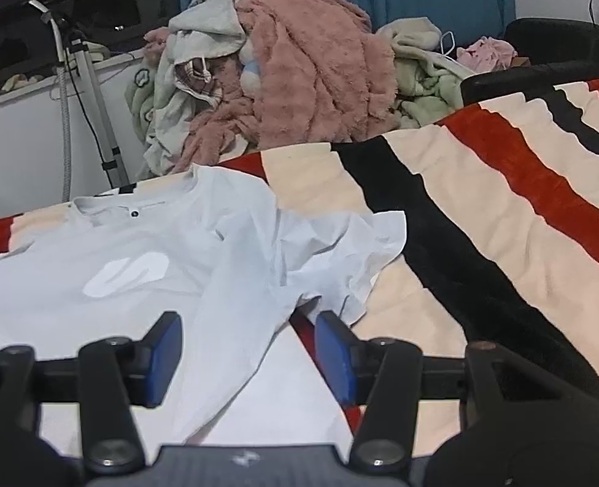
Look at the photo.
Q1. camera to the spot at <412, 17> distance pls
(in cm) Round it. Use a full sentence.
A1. The spot at <412, 17> lies at roughly 170 cm from the camera.

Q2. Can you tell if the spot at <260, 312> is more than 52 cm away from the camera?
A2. No

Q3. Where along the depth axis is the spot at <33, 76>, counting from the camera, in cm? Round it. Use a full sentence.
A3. Seen from the camera, the spot at <33, 76> lies at a depth of 159 cm.

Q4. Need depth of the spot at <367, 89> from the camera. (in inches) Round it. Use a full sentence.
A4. The spot at <367, 89> appears at a camera distance of 48 in.

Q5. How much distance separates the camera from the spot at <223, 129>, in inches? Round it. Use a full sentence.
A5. From where the picture was taken, the spot at <223, 129> is about 50 in away.

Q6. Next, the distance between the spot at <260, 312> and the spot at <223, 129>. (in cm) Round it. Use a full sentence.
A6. The distance from the spot at <260, 312> to the spot at <223, 129> is 97 cm.

